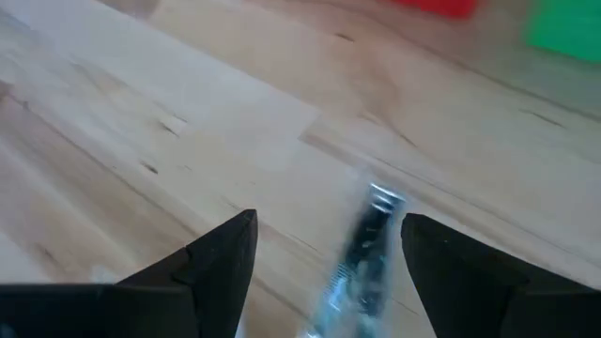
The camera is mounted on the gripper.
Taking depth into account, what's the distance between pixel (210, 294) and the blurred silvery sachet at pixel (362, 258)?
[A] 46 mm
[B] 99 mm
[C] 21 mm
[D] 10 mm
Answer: [B] 99 mm
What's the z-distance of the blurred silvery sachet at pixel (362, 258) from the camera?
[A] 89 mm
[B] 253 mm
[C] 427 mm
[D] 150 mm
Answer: [D] 150 mm
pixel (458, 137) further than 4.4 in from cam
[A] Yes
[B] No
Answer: [A] Yes
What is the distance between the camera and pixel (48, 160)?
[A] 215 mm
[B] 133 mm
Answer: [A] 215 mm
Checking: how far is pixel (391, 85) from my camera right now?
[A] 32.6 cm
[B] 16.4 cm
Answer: [B] 16.4 cm
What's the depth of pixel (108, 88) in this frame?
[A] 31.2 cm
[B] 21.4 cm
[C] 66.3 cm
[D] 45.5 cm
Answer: [B] 21.4 cm
